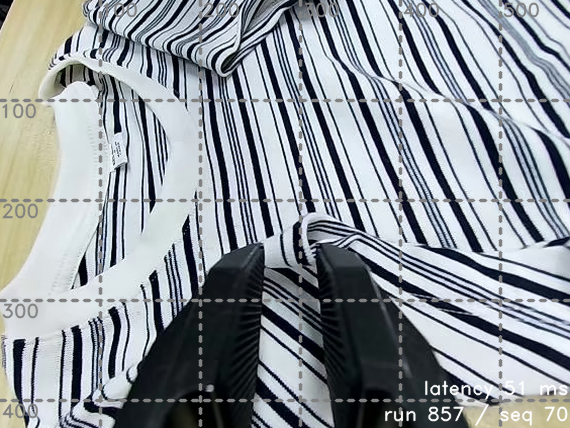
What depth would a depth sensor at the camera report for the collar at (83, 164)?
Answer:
around 6.7 inches
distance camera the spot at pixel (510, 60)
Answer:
around 5.5 inches
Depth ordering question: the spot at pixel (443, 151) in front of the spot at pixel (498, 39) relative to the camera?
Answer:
yes
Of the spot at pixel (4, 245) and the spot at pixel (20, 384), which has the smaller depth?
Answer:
the spot at pixel (20, 384)
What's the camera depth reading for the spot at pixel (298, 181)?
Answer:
around 5.3 inches
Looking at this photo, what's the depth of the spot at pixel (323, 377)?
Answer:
around 3.6 inches
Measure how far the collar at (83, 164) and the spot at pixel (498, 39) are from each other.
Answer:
around 8.6 inches
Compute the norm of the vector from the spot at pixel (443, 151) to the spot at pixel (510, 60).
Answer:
around 2.4 inches
